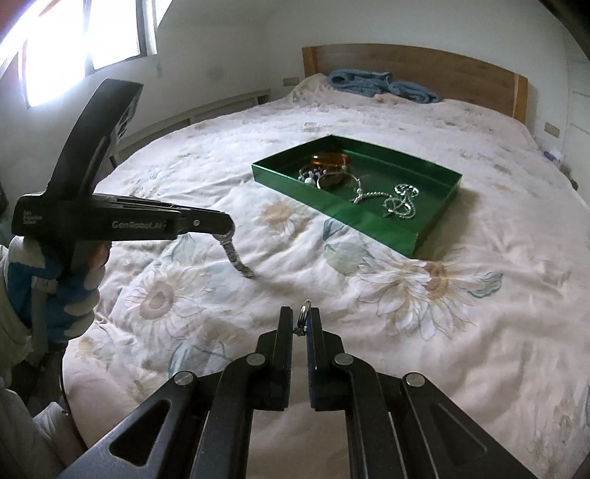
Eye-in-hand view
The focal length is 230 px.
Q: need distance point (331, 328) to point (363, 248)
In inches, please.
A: About 4.0 inches
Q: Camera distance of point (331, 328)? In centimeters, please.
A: About 17.7 centimeters
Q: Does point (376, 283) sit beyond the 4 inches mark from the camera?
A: Yes
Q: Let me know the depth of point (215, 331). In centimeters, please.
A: About 17.9 centimeters
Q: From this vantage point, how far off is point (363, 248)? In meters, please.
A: About 0.245 meters
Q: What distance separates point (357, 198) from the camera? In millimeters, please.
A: About 314 millimeters
